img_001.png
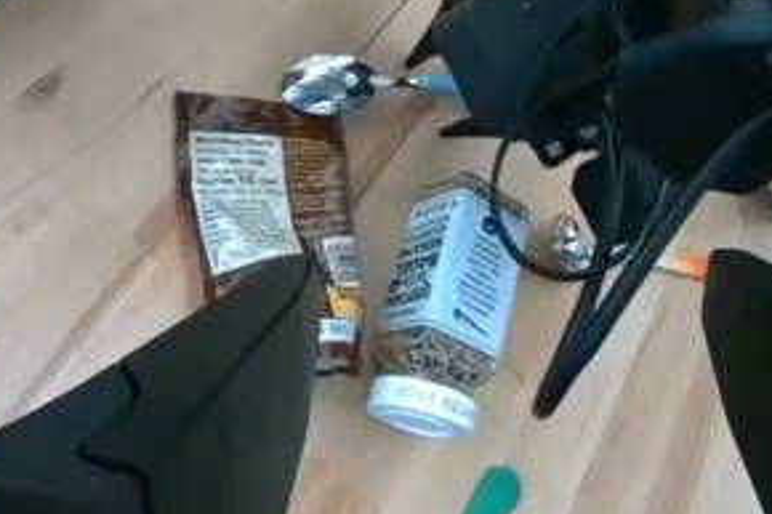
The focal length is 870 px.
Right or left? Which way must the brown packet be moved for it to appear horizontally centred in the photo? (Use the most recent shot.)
Right
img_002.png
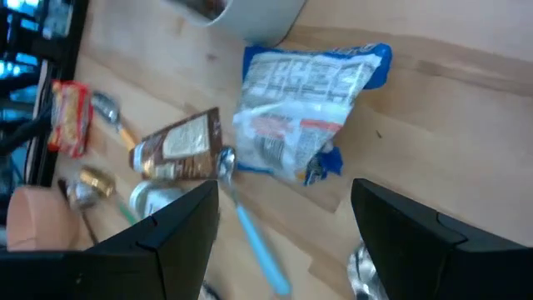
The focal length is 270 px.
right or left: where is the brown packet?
Left
